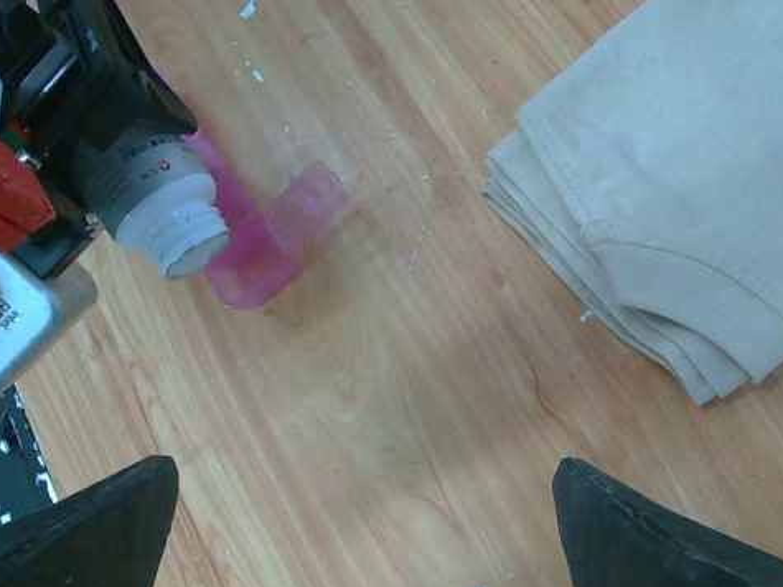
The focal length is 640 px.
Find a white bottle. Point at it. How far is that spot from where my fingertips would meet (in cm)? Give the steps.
Where the fingertips would meet: pixel (363, 476), depth ~ 14.9 cm
White bottle: pixel (149, 188), depth ~ 26.2 cm
Forward = object depth - fingertip depth = 26.2 - 14.9 = 11.3 cm
Right of the fingertips ~ -9.3 cm
Down from the fingertips ~ -10.3 cm
Straight-line distance = sqrt(forward**2 + right**2 + down**2) = sqrt(11.3**2 + (-9.3)**2 + (-10.3)**2) = 17.9 cm
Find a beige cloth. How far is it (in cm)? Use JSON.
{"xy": [716, 177], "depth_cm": 24.8}
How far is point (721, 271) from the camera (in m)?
0.242
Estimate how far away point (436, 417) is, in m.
0.297
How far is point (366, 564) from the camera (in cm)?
29.8
